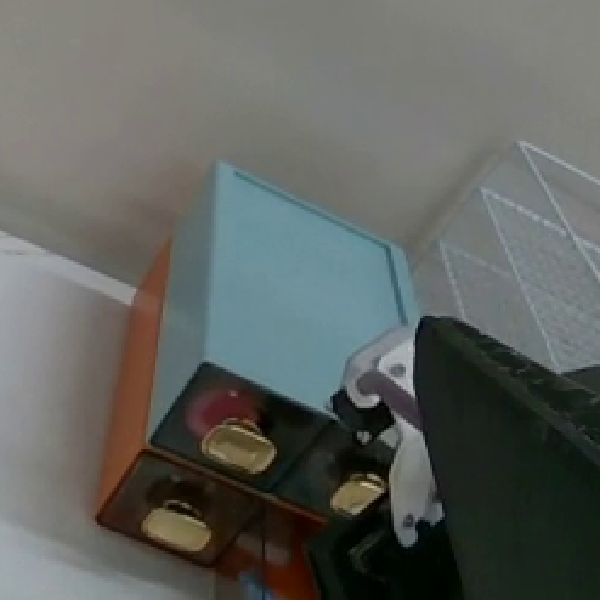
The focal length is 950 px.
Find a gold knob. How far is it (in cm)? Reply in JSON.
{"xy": [236, 440], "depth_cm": 50.7}
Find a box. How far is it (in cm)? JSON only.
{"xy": [285, 287], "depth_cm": 59.8}
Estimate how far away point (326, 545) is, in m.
0.38
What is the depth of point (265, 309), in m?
0.57
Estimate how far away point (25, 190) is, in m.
0.78
